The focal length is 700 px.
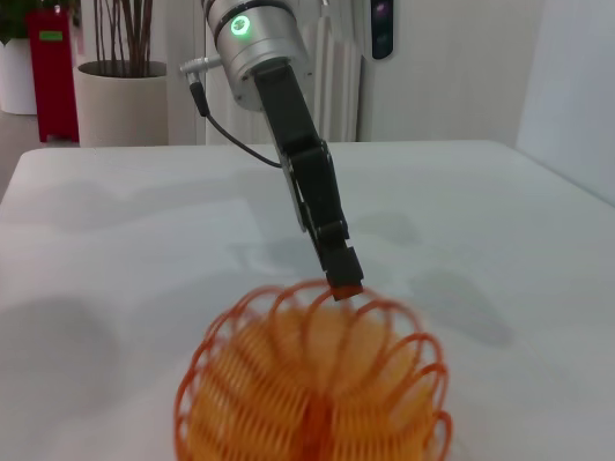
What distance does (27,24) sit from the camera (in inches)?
129.41

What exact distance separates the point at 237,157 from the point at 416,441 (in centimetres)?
51.4

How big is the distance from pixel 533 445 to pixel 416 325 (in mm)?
112

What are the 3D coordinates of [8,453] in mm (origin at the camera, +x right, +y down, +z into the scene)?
(-147, 110, 351)

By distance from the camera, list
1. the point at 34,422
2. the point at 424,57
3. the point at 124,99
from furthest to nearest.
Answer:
the point at 124,99, the point at 424,57, the point at 34,422

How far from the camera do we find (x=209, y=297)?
0.502 meters

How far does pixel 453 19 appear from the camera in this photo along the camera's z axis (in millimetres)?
1090

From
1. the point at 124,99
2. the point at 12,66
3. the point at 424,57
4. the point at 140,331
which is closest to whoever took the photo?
the point at 140,331

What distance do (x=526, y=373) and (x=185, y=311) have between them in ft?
0.741

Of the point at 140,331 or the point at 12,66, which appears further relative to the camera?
the point at 12,66

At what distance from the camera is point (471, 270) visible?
1.828 ft

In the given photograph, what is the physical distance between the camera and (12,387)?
39.9 cm

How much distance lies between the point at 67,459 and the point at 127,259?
22.7 centimetres

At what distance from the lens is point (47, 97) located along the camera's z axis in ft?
10.626

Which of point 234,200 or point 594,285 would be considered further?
point 234,200

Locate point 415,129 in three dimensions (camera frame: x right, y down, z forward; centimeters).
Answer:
(19.6, -18.3, 126.9)

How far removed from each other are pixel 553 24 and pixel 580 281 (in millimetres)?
387

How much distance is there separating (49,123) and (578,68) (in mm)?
2951

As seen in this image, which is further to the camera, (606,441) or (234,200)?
(234,200)

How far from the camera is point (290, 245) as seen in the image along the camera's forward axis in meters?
0.589

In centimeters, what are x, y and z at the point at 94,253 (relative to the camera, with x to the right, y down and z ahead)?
(-17.0, 1.8, 56.2)

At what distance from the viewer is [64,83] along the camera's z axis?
3228 millimetres

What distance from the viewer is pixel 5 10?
135.00 inches
